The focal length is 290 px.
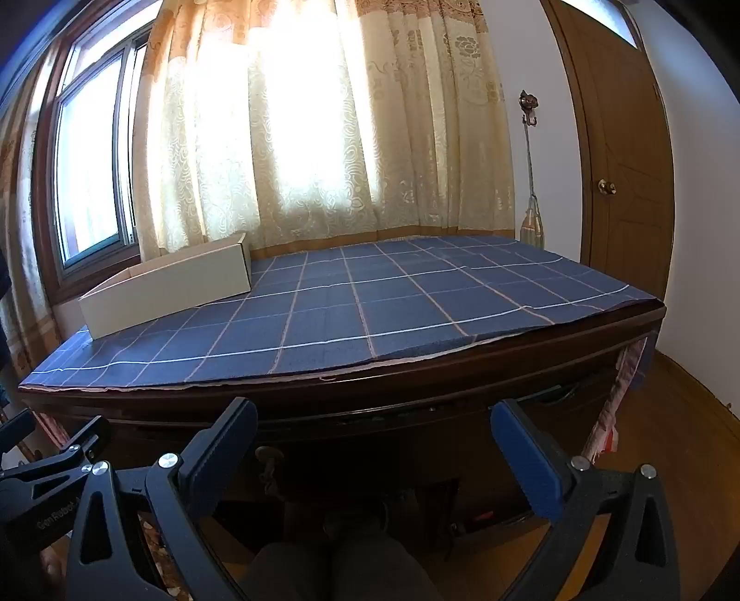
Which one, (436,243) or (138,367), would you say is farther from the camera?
(436,243)

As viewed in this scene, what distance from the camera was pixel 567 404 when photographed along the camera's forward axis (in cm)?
34.6

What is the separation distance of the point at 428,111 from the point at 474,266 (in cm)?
46.3

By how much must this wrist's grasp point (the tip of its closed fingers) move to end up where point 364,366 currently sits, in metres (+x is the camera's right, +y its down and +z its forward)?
(-0.009, 0.004, 0.110)

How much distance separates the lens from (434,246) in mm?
648

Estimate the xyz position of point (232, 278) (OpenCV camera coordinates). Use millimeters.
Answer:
(-243, -70, 444)

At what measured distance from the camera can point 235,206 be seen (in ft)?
2.153

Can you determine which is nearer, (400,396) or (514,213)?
(400,396)

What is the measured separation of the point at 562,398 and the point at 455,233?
1.851 ft

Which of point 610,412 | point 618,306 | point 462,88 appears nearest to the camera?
point 618,306

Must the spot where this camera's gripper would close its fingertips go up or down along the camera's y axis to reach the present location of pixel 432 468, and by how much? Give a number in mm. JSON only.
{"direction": "down", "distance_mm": 141}

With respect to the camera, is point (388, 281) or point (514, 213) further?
point (514, 213)

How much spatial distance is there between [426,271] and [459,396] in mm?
262

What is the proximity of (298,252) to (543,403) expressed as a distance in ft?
2.208

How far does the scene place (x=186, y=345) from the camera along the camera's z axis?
0.988 feet

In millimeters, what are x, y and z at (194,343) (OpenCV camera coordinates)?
(-224, 31, 304)

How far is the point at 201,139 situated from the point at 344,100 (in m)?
0.396

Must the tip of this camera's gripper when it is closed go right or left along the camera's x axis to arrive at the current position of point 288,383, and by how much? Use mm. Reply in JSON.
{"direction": "left", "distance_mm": 73}

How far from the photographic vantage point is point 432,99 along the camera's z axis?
1.880 feet

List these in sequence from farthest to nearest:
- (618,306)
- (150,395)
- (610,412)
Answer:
(610,412) → (618,306) → (150,395)

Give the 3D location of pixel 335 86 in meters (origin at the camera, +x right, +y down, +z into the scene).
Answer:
(-0.098, -0.586, 0.536)

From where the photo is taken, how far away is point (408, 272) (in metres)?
0.474

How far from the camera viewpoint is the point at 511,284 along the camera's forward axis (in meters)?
0.382

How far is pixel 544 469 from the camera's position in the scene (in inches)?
2.42

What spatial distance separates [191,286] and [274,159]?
16.02 inches

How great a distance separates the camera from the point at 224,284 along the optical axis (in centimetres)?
44.0

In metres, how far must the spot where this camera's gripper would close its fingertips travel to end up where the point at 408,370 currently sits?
0.111
